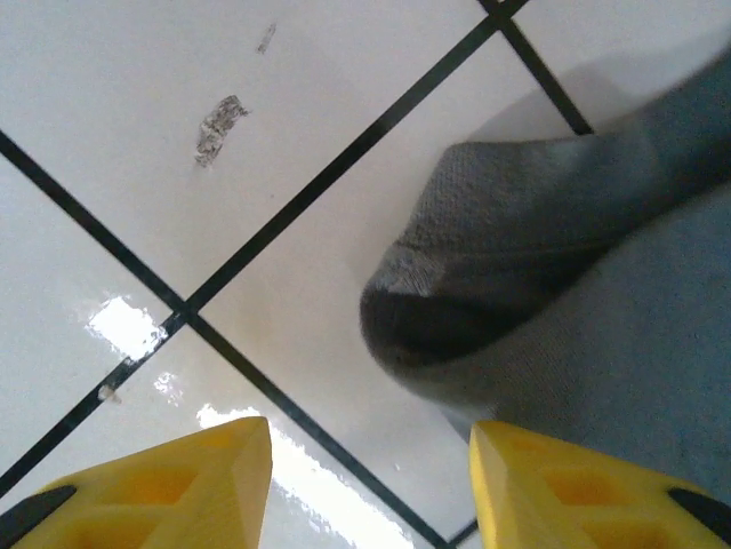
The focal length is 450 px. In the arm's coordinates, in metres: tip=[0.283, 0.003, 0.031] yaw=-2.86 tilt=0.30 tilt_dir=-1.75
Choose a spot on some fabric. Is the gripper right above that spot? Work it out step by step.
Fabric: pixel (549, 296)
Spot straight below the gripper: (356, 391)
Error right in the picture ≈ 0.048 m
Error up in the picture ≈ 0.025 m
Picture right, in the arm's axes = (cos(yaw), sin(yaw)) = (cos(-2.86), sin(-2.86)) = (-0.961, -0.278)
Picture up, in the arm's axes = (-sin(yaw), cos(yaw)) = (0.278, -0.961)
Move = error right × picture right + error up × picture up = 0.048 × (-0.961, -0.278) + 0.025 × (0.278, -0.961) = (-0.039, -0.037) m
New position = tip + move = (0.283, 0.003) + (-0.039, -0.037) = (0.244, -0.034) m
Distance to move = √((-0.039)² + (-0.037)²) = 0.054 m
Lined up (within 0.02 m)? 0.054 ≥ 0.02, so no
